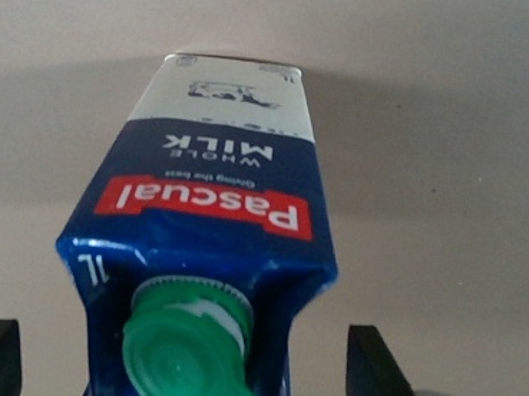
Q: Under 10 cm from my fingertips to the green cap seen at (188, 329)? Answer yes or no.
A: yes
